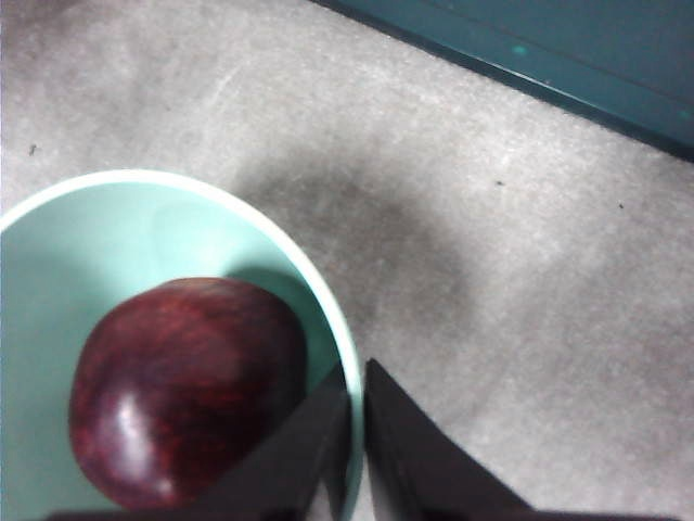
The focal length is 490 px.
1. Which has the larger depth value, the surface at x=232, y=99 or the surface at x=502, y=113?
the surface at x=232, y=99
2. If I'm looking through this camera, how far away is the surface at x=416, y=323? A rough figure will do.
16 cm
3. As seen in the photo, which lies farther from the camera: the surface at x=418, y=18 or the surface at x=659, y=465?
the surface at x=418, y=18
4. What's the camera's distance to the surface at x=149, y=251? A rough figure will do.
14 cm
5. Check whether the distance from the camera to the surface at x=653, y=25 exceeds 8 cm. (Y/N)
Y
6. The surface at x=653, y=25 and the surface at x=659, y=465: distance? A rough figure will do.
12 cm
